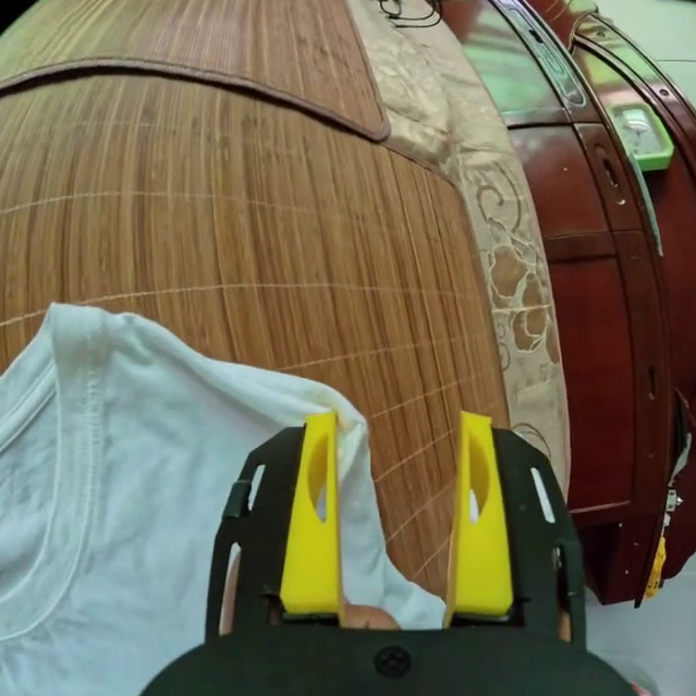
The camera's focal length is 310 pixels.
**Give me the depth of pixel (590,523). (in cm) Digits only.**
57

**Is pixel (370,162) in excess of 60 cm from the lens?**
nope

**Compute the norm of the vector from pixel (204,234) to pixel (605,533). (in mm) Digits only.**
1119

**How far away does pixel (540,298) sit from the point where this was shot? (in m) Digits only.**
0.59

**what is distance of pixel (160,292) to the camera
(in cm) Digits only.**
19

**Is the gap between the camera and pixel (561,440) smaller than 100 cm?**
yep

